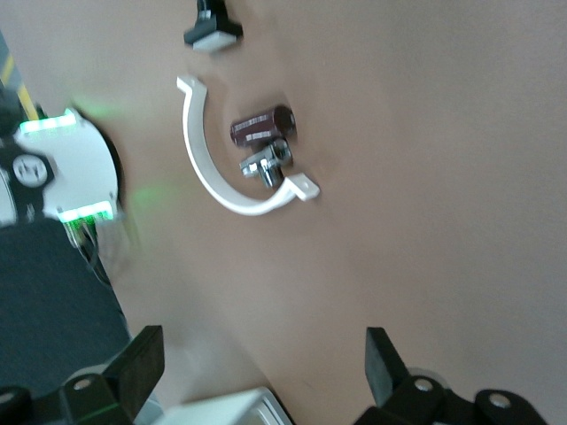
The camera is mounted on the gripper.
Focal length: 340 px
Query: Does point x=274, y=195 lie beyond 0.2 meters of the camera? Write 1 for yes and 0 for no.
Result: 1
Query: At which pixel can you see the dark cylinder, and how far away, in m?
Result: x=262, y=126, 0.316 meters
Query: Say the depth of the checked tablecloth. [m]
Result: I can't find the checked tablecloth in this picture.
